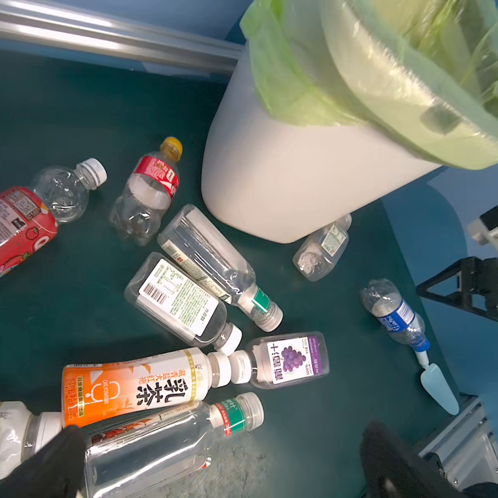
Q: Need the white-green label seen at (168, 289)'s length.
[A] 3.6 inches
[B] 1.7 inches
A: [A] 3.6 inches
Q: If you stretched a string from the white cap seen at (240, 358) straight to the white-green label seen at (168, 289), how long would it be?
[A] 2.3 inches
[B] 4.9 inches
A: [B] 4.9 inches
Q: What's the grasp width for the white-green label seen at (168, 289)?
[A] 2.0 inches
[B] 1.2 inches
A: [A] 2.0 inches
